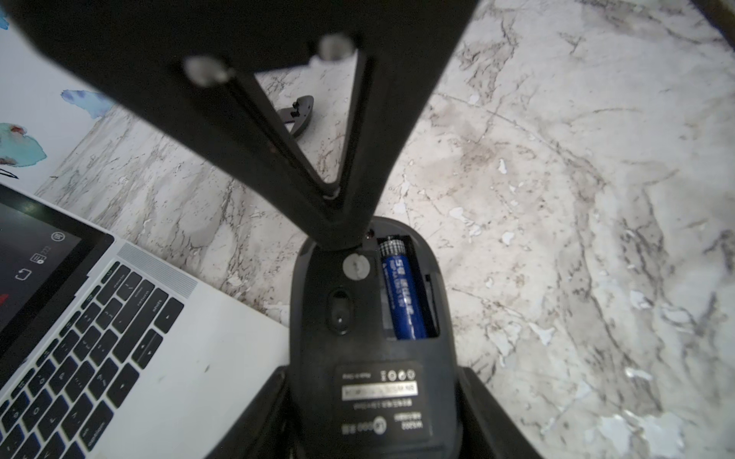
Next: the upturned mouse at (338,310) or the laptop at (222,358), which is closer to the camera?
the upturned mouse
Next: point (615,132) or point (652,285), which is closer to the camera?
point (652,285)
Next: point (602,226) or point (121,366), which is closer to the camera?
point (602,226)
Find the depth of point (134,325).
16 centimeters
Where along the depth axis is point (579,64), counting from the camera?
15 centimeters
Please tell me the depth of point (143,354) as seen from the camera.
15 centimeters
